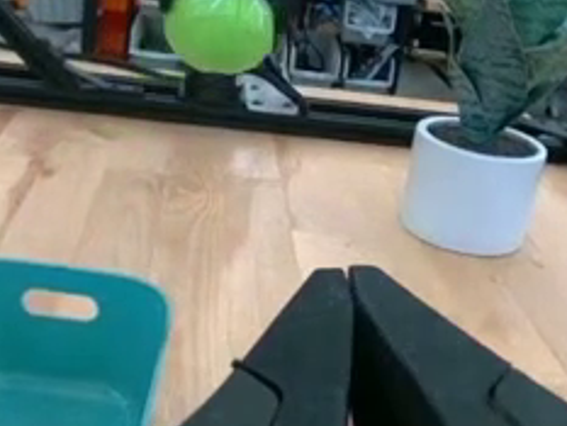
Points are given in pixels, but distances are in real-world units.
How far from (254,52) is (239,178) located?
0.299 m

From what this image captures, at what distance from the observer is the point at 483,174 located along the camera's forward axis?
0.557 meters

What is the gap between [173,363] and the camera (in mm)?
413

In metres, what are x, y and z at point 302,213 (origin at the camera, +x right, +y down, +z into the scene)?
(0.014, -0.001, 0.608)

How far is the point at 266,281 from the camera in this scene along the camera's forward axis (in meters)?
0.504

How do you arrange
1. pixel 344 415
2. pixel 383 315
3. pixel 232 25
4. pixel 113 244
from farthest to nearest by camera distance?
1. pixel 113 244
2. pixel 232 25
3. pixel 383 315
4. pixel 344 415

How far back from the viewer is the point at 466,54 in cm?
55.4

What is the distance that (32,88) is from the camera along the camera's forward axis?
747 mm

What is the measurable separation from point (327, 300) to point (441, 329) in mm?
14

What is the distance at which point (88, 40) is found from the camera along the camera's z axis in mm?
2644

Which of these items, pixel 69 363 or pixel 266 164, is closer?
pixel 69 363

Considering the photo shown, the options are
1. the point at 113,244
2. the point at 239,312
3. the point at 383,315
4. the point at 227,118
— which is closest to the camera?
the point at 383,315

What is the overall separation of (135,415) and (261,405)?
1.034ft

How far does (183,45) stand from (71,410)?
0.175 m

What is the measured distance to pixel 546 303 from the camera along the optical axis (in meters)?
0.529

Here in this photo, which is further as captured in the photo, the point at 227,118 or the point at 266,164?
the point at 227,118

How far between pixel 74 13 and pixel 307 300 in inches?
111.54

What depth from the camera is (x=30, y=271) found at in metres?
0.357

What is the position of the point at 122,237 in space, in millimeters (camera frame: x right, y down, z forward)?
(-109, 16, 533)

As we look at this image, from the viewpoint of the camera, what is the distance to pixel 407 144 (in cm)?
78.9

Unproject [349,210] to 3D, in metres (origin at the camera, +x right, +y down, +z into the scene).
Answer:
(0.051, -0.003, 0.624)

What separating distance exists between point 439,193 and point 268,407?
52.2 centimetres

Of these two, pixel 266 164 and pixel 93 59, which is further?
pixel 93 59
